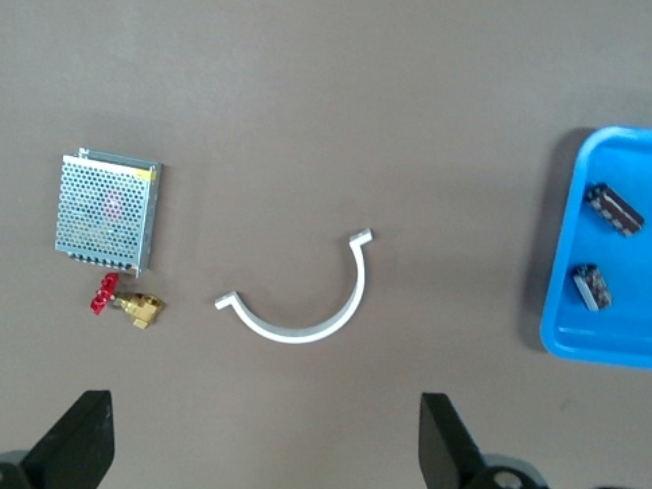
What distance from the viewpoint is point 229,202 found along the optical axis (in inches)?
23.63

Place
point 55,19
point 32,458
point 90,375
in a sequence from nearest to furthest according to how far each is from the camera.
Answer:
point 32,458 < point 55,19 < point 90,375

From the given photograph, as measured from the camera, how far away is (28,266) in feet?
2.02

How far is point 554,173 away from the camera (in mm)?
594

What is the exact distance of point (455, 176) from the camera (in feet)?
1.95

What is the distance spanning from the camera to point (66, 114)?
1.889 ft

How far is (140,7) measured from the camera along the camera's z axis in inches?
21.64

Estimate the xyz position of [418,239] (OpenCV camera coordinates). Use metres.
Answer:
(0.106, -0.006, 0.611)

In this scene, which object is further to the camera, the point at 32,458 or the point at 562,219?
the point at 562,219

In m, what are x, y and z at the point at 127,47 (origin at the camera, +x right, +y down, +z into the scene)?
(-0.222, -0.220, 0.559)

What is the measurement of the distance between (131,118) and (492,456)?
0.60 meters

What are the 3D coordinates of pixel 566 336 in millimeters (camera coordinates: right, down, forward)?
(279, 106, 622)

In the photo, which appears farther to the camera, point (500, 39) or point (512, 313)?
point (512, 313)

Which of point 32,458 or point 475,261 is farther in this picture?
point 475,261

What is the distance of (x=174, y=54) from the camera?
1.842 ft

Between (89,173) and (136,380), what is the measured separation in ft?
0.88

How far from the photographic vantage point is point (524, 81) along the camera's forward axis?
0.57 metres

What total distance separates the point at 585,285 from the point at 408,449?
0.964 feet

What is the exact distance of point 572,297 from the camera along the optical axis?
0.62 m

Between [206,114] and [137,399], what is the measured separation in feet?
1.21

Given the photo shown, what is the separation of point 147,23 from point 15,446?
568 millimetres

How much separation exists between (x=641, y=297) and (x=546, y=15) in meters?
0.34

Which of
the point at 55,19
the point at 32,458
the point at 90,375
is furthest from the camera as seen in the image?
the point at 90,375
